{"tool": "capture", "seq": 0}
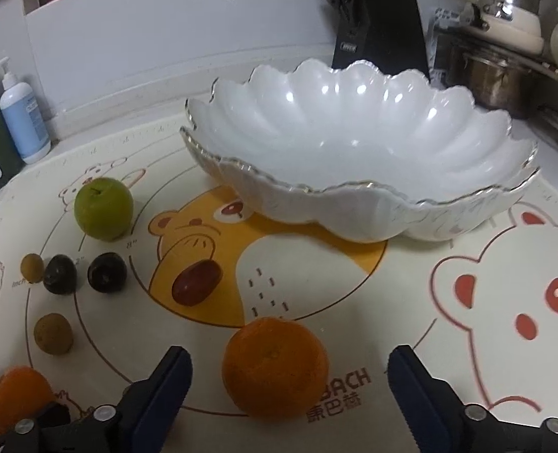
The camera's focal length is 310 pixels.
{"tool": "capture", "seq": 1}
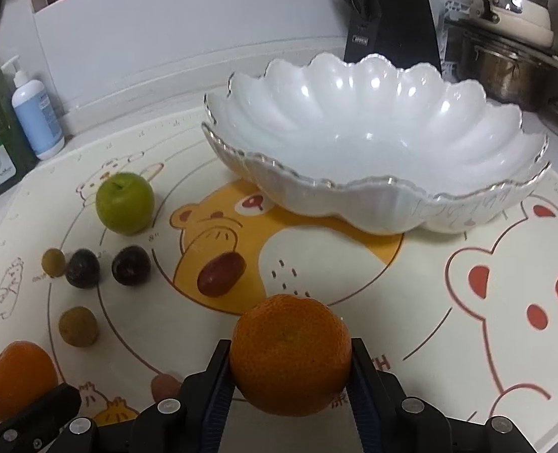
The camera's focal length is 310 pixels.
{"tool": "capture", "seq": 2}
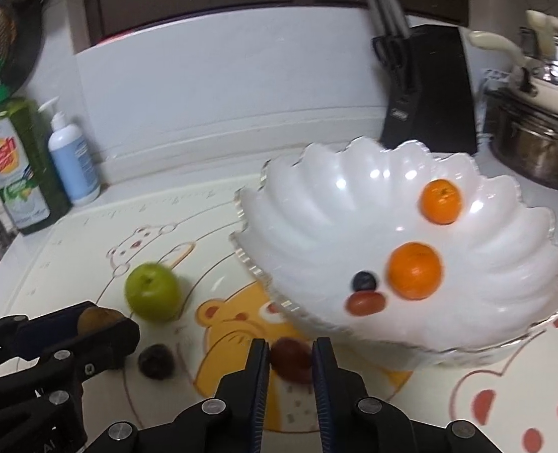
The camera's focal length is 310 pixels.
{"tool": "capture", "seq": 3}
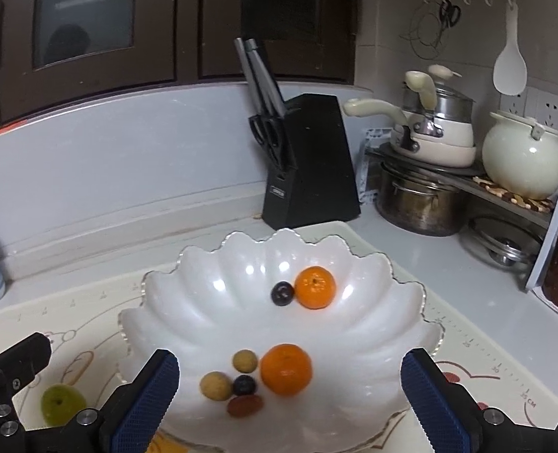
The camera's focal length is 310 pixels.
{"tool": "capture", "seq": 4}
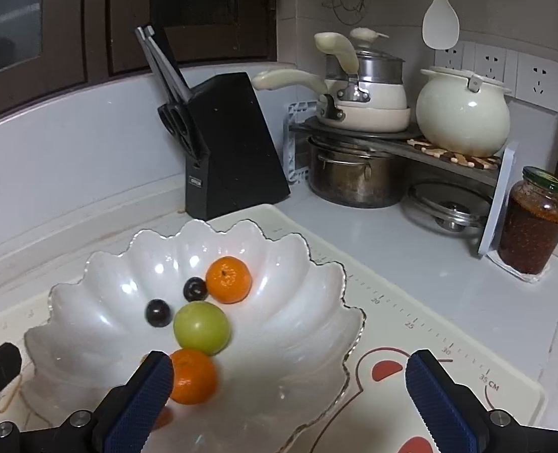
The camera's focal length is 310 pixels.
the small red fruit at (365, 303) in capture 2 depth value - 0.212 meters
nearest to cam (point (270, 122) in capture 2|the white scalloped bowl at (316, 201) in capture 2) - the white scalloped bowl at (316, 201) in capture 2
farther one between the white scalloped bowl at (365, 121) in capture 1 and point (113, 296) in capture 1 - the white scalloped bowl at (365, 121) in capture 1
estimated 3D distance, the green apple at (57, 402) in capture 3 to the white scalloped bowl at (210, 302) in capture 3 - 0.204 meters
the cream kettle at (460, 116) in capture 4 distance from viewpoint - 0.374 meters
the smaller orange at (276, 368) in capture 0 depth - 0.109 meters
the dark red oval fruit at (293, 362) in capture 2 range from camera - 0.111 meters
